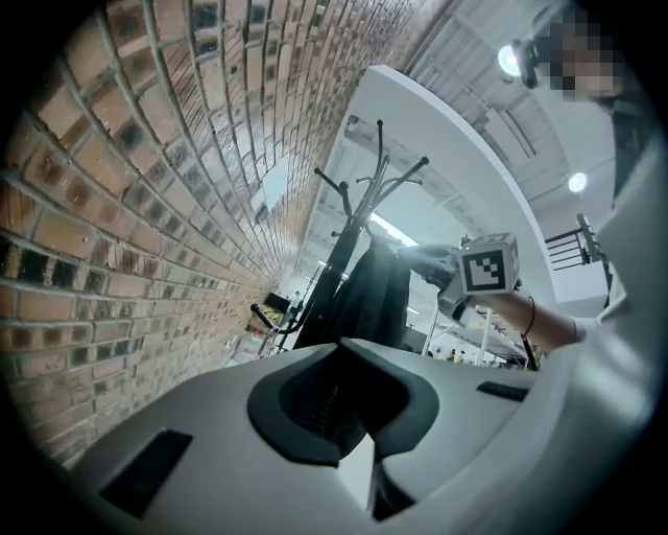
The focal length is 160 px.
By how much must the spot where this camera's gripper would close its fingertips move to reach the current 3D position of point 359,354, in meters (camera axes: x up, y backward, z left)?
(0.001, 0.025, -0.006)

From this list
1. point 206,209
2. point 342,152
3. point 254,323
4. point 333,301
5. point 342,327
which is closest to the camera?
point 342,327

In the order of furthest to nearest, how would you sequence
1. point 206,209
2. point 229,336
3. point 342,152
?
1. point 342,152
2. point 229,336
3. point 206,209

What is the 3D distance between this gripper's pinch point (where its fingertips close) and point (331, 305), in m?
0.216

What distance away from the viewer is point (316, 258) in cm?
372.9

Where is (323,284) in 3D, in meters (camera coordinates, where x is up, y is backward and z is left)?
(-0.043, -0.355, 0.027)

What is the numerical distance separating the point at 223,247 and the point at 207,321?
18.43 inches

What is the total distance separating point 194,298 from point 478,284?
836 millimetres

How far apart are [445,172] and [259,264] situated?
6.356 ft

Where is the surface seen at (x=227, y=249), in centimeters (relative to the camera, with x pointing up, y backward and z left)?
(7.4, -61.0, 47.4)

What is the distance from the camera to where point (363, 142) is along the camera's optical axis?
143.6cm

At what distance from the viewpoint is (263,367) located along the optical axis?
69 mm

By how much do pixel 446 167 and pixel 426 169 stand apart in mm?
304

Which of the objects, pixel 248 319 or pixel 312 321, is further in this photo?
pixel 248 319

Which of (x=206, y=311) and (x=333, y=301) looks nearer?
(x=333, y=301)

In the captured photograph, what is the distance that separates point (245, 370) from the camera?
0.211ft

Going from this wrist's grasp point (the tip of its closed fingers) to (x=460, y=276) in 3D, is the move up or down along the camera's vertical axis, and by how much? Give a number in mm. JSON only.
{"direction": "up", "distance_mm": 40}

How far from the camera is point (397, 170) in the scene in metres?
1.546

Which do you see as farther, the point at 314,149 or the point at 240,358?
the point at 240,358

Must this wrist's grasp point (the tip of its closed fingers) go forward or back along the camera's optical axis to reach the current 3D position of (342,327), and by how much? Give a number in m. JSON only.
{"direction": "forward", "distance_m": 0.149}

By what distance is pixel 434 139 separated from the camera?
3.304 ft

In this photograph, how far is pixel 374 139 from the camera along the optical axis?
4.610ft

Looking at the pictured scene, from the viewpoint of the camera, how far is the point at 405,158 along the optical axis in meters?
1.452

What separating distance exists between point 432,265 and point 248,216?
0.737 metres

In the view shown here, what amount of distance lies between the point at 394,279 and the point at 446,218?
2.273 metres

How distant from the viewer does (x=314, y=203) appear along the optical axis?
7.121ft

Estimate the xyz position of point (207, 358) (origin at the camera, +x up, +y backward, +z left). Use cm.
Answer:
(-68.4, -86.7, 93.8)
